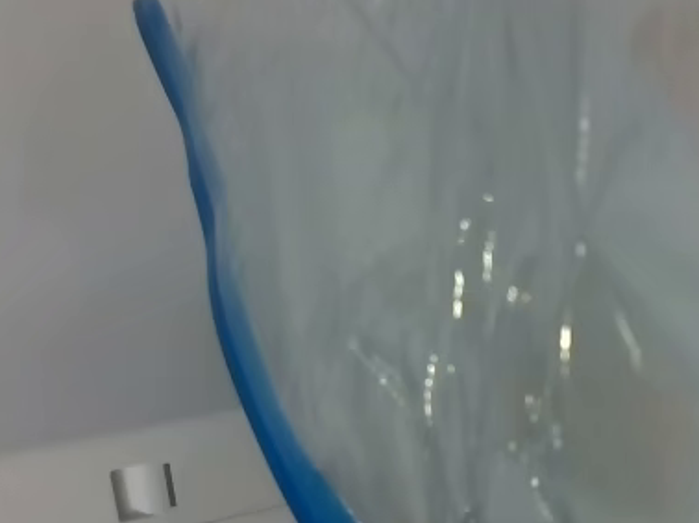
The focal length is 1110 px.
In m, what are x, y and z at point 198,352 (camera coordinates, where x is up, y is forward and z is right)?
(-0.065, 0.798, -0.107)

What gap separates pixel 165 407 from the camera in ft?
2.682

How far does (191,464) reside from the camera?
4.948 feet

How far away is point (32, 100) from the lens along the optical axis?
0.667m

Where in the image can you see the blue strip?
[241, 357]

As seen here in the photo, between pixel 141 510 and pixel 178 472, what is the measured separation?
8.3 centimetres

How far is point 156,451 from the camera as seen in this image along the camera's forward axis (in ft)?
4.880

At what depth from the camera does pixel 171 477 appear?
1514mm

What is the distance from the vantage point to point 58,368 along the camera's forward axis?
2.545 ft

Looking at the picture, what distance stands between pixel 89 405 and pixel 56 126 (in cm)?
21.8

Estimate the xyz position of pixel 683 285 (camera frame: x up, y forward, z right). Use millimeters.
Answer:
(-6, 272, 83)

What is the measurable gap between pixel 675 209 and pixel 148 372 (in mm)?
573

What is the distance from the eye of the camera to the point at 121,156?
69.9 cm

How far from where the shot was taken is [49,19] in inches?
25.31
